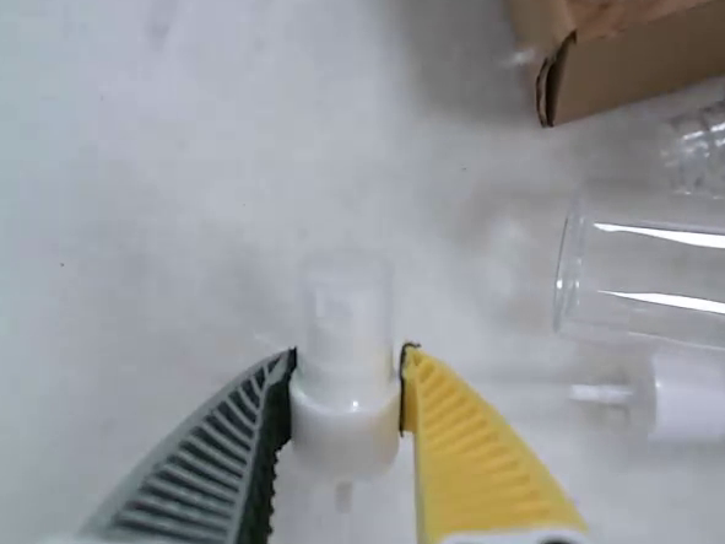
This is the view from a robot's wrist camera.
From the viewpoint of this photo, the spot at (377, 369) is 12cm away.
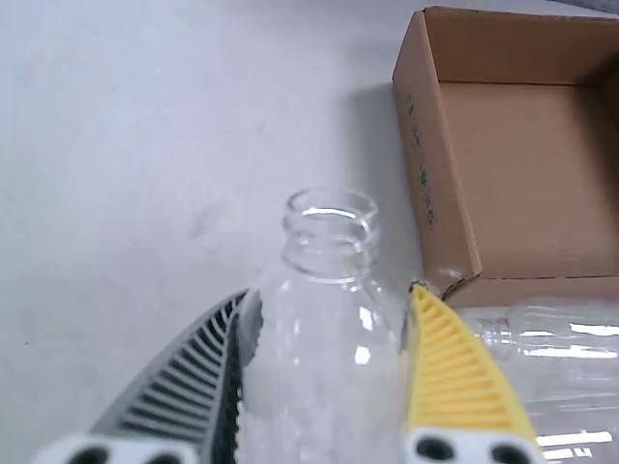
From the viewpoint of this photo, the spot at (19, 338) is 21cm away.
